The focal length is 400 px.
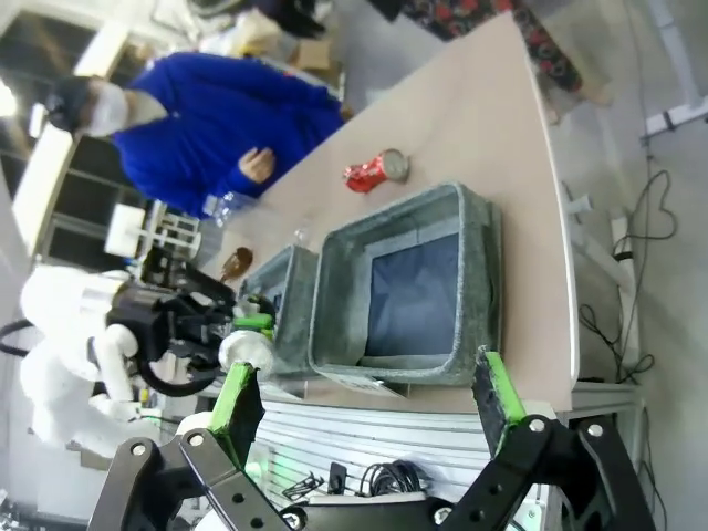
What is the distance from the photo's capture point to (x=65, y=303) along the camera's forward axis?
40.8 cm

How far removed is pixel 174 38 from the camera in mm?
5118

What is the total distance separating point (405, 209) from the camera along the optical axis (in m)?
0.525

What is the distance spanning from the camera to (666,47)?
3.311 ft

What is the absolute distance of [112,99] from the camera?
2.748ft

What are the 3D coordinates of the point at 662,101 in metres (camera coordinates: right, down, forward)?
(1.092, -0.613, 1.043)

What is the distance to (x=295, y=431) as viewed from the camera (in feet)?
3.256

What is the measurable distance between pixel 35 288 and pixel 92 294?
4.76 inches

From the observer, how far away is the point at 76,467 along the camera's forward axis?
13.684 ft

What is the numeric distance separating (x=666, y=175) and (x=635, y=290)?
40.5 cm

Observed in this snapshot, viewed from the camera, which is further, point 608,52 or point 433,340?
point 608,52

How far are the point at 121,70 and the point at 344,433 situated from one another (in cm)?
628.5

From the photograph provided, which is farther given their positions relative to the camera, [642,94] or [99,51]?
[99,51]

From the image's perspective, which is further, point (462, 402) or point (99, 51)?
point (99, 51)

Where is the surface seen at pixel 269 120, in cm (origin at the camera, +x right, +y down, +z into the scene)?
(-24.9, -44.8, 110.3)

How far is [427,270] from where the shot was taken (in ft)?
1.835

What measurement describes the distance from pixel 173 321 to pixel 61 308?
6.40 inches
